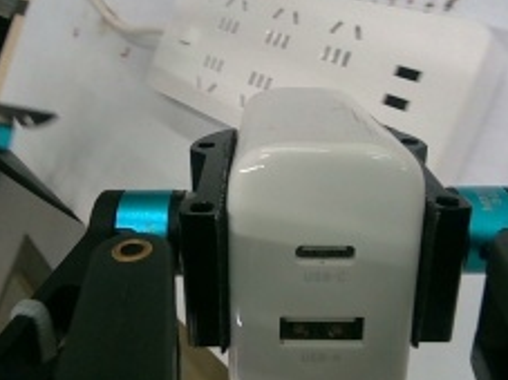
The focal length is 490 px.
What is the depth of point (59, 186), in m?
0.442
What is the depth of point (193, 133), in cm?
34.3
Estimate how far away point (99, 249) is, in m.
0.071
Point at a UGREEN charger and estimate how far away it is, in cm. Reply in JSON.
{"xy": [327, 177], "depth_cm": 7.4}
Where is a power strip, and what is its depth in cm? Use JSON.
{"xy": [258, 34], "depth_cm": 28.3}
